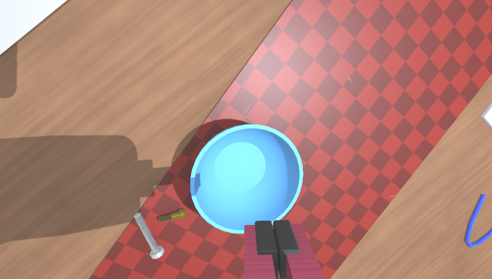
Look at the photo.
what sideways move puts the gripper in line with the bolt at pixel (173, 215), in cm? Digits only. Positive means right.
-7.3

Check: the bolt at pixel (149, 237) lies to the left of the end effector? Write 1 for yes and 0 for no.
1

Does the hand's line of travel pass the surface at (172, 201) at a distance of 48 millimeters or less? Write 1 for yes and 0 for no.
0

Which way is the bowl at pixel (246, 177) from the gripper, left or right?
left

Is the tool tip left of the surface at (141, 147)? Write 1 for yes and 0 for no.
0

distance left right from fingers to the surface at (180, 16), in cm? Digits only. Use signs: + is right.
-6.1

